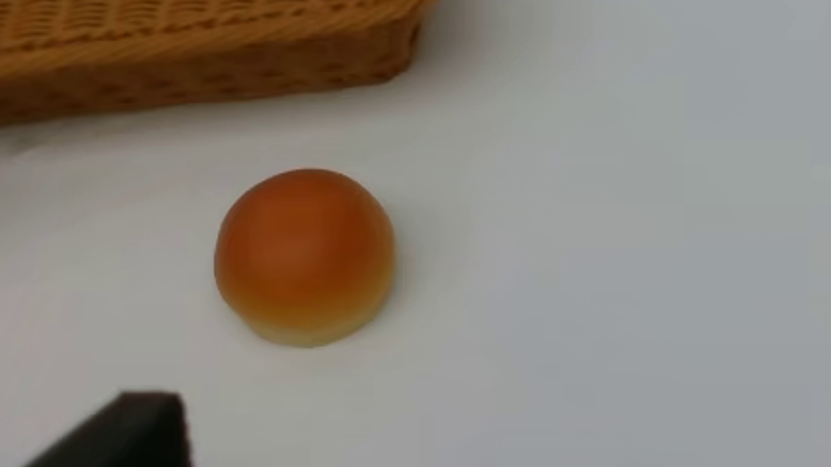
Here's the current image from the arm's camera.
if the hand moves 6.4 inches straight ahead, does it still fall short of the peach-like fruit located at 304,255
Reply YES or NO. YES.
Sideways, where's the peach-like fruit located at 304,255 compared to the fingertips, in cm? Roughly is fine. Left 9 centimetres.
